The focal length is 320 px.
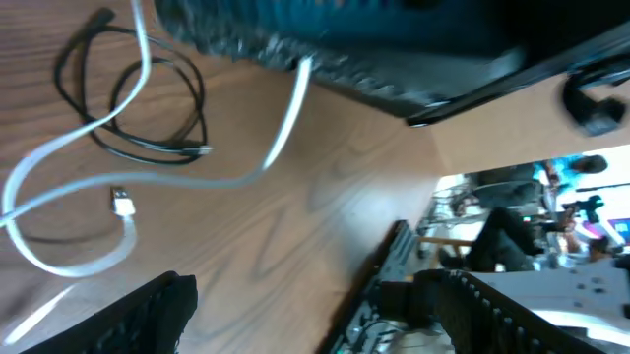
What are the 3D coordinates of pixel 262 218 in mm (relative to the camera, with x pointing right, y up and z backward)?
(-75, -55, -432)

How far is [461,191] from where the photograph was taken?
316.6cm

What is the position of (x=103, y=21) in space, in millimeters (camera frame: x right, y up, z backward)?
(-219, 161, -324)

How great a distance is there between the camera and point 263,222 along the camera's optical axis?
43.2cm

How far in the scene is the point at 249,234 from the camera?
41.3 cm

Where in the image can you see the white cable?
[69, 267]

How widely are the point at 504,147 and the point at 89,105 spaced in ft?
2.945

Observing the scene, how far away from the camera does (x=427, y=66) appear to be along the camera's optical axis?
0.205ft

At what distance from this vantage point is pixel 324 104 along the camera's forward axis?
578 millimetres

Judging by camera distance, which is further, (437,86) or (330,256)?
(330,256)

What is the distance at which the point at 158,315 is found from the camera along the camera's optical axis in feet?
0.266

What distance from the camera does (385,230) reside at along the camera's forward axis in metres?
0.660

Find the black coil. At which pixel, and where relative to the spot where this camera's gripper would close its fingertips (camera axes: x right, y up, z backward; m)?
[148, 108], offset (-0.182, 0.108, -0.248)

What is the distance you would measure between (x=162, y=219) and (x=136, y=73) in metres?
0.160

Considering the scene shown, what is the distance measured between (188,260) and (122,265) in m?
0.065

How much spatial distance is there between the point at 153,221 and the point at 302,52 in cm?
31.8

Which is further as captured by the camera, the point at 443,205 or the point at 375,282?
the point at 443,205

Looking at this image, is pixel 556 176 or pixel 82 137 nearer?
pixel 82 137

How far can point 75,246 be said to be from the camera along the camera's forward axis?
0.276 metres
